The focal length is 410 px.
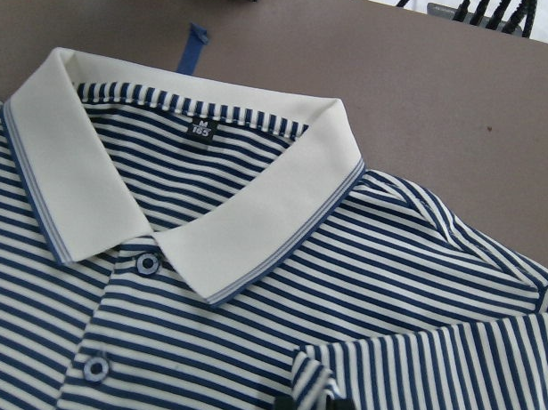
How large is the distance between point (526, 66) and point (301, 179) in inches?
7.01

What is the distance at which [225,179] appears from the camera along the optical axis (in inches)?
8.60

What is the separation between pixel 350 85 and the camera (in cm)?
25.0

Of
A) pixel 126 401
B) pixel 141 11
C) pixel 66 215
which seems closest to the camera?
pixel 126 401

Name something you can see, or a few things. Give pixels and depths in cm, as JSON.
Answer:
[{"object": "striped sleeve", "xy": [421, 371], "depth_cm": 19.0}]

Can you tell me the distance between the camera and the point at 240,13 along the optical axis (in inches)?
10.19

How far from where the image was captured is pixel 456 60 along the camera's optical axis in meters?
0.26

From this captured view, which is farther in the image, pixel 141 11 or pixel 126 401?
pixel 141 11

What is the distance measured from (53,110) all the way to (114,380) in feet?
0.44

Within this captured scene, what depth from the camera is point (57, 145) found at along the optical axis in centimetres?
20.7

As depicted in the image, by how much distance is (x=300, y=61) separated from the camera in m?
0.25

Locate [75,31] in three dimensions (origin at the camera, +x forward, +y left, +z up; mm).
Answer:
(244, 118, 103)

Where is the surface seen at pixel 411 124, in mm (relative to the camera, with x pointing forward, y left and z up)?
(245, -82, 48)

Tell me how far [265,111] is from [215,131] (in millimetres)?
30

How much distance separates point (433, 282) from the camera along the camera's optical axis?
0.689 ft

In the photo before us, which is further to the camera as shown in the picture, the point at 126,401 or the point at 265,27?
the point at 265,27

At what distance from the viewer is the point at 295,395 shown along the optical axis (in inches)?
6.64

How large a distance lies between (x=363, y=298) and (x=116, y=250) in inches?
4.86
